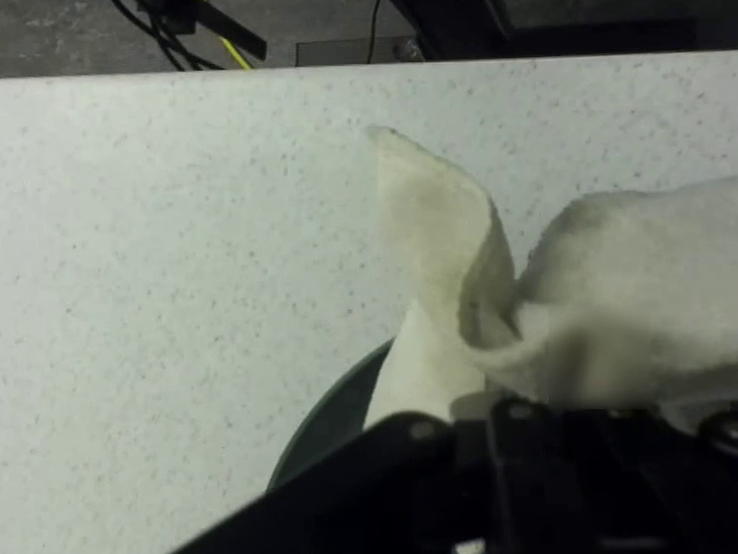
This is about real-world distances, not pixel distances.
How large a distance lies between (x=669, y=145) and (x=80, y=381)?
28.7 centimetres

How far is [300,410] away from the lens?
0.31m

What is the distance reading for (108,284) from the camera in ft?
1.13

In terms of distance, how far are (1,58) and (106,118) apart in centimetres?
118.6

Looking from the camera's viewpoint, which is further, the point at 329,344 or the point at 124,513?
the point at 124,513

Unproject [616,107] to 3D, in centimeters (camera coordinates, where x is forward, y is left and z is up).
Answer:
(26.7, -9.4, 6.4)

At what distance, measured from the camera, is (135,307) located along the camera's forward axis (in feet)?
1.12

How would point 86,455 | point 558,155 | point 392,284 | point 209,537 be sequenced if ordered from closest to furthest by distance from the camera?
point 209,537, point 558,155, point 392,284, point 86,455

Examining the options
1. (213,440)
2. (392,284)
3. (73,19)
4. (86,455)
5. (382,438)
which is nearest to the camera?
(382,438)

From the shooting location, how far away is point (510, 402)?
13.0 centimetres

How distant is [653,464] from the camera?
102 mm

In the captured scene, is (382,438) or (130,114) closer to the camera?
(382,438)

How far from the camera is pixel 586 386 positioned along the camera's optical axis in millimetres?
132

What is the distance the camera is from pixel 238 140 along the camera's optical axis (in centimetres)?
32.0

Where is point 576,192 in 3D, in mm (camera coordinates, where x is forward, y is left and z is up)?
(273, -81, 33)

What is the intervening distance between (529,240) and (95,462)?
235mm

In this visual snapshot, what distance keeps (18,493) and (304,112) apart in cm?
24.3

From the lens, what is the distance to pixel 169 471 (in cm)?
33.5

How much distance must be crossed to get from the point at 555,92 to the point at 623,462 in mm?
197

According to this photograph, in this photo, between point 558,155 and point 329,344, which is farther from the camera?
point 329,344

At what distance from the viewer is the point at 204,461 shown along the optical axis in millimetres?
329

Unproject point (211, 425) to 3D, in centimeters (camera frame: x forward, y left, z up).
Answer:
(32.8, 7.3, -6.9)

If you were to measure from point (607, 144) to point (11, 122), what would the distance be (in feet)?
0.94
